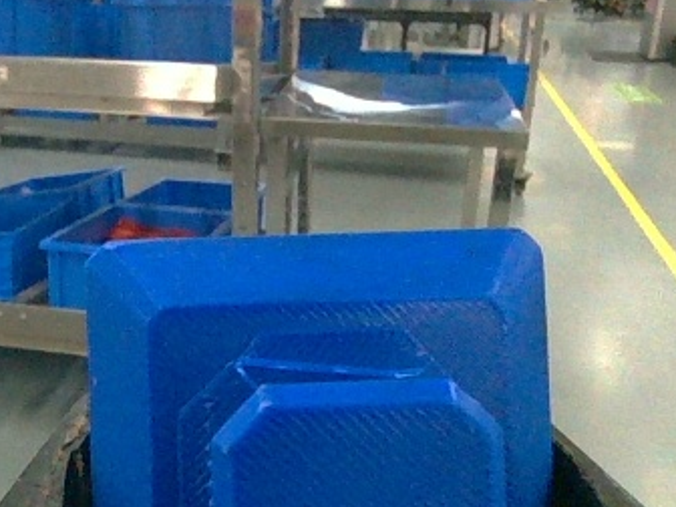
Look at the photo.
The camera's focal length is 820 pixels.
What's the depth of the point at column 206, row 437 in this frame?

0.072 meters

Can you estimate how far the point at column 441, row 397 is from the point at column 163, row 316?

0.025 meters

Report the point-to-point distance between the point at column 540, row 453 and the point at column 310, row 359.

0.024 meters

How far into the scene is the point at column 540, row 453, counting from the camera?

0.080 meters

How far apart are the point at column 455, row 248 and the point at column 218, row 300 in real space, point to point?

0.027 meters

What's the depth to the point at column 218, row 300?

0.072 meters

